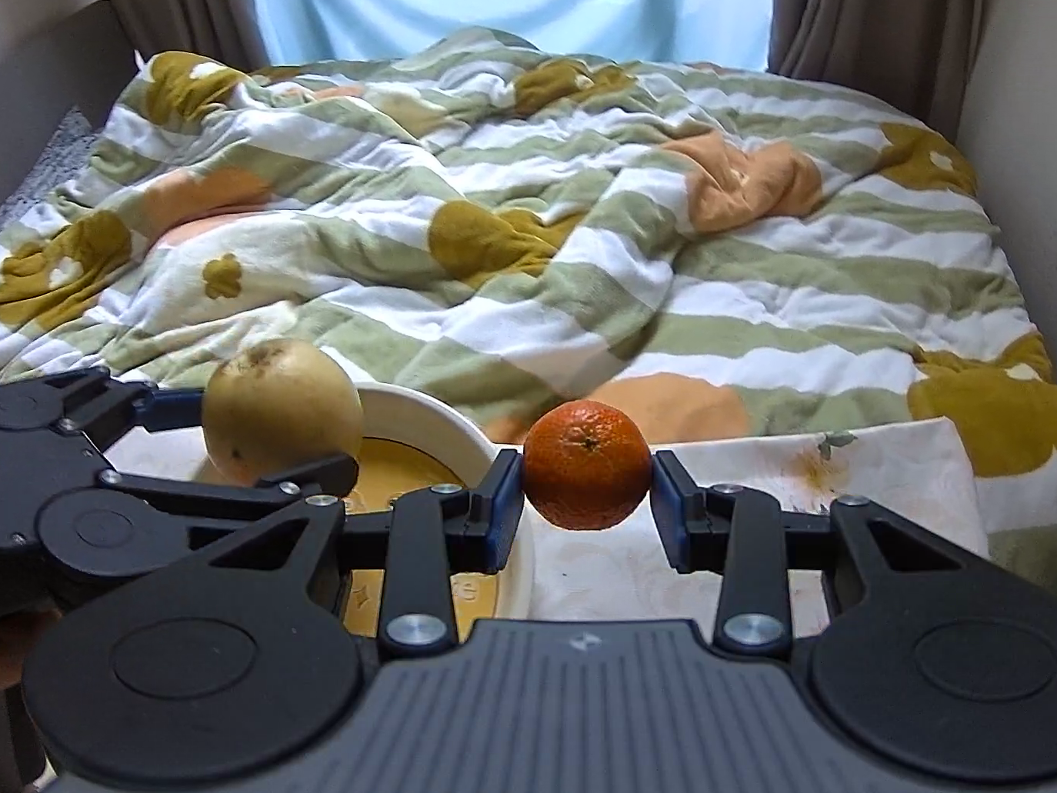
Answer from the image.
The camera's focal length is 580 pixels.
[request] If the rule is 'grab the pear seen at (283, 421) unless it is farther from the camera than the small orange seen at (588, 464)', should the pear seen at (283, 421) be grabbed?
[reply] no
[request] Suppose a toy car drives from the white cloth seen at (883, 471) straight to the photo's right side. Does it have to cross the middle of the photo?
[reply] no
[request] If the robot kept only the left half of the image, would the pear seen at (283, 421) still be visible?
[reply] yes
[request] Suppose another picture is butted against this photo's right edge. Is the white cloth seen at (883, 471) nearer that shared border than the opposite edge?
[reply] yes
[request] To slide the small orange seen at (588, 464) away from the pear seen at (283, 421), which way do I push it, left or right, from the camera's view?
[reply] right
